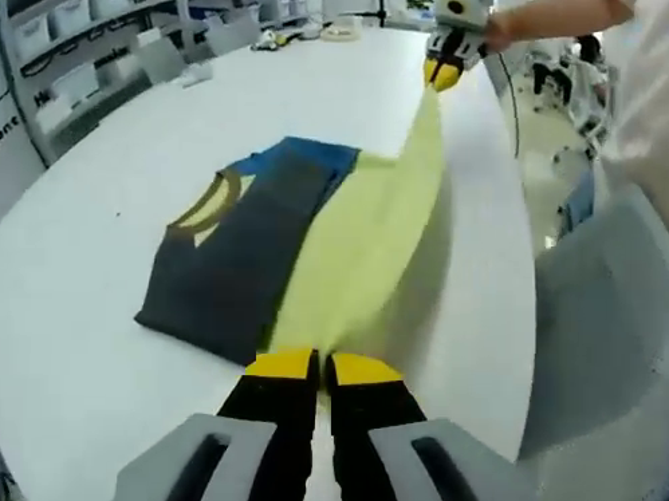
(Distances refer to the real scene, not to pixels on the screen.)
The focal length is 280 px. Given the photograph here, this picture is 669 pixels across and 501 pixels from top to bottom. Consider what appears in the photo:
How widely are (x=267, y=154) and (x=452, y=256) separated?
320 mm

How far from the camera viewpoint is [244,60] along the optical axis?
3.006 feet

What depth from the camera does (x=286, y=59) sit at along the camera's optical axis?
0.872 metres

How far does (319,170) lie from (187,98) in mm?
605

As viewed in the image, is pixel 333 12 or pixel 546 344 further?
pixel 333 12

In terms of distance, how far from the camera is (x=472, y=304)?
10.41 inches

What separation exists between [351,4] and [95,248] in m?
5.347

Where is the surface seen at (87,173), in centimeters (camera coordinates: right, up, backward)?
(-57.8, 16.4, -46.1)

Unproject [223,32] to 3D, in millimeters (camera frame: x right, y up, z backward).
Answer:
(-592, 1147, -1100)

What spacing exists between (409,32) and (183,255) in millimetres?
1826

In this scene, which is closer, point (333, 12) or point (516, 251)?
point (516, 251)

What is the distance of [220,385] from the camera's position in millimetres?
220

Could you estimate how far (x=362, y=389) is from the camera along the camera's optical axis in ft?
0.270

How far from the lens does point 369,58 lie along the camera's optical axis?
2.766ft

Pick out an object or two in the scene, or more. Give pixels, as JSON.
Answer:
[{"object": "white table", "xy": [67, 291]}, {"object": "pale yellow garment", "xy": [382, 219]}]

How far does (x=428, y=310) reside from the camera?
26.4cm

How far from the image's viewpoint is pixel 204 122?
1.793 ft

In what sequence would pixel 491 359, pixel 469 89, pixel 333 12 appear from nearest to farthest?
pixel 491 359 → pixel 469 89 → pixel 333 12
